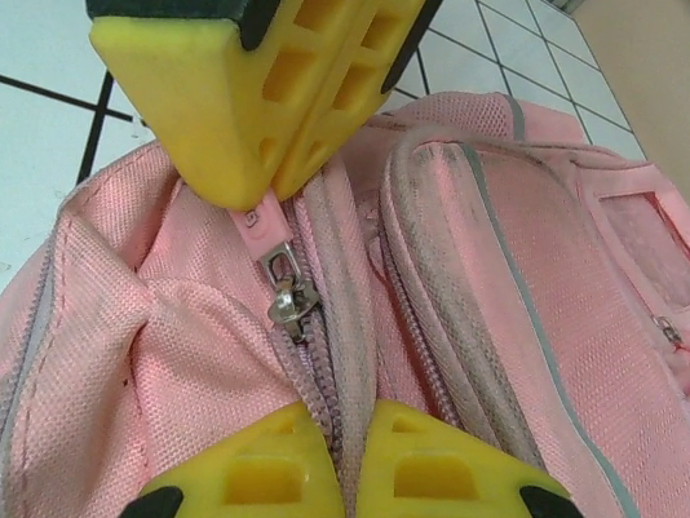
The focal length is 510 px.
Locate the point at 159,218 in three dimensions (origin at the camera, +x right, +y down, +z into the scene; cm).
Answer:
(-4.3, -0.9, 11.6)

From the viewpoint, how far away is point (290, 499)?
0.236ft

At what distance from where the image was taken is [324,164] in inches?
4.49

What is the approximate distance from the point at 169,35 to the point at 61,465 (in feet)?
0.223

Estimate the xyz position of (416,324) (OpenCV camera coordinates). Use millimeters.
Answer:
(15, 14, 109)

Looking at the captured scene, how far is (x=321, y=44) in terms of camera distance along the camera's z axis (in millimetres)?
85

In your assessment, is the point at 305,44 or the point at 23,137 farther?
the point at 23,137

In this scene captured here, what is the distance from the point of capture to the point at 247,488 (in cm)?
7.2

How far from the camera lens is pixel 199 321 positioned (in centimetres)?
9.5

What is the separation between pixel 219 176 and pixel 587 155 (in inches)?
9.95

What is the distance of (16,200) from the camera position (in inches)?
6.94

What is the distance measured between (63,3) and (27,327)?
0.662ft

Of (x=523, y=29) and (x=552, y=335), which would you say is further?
(x=523, y=29)

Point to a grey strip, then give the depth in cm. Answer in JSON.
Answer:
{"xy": [530, 318], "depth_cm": 13.5}

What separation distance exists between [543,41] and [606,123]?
0.113 metres

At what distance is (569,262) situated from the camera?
0.589 feet

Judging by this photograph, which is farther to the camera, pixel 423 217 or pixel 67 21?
pixel 67 21

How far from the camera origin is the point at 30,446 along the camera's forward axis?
76 mm
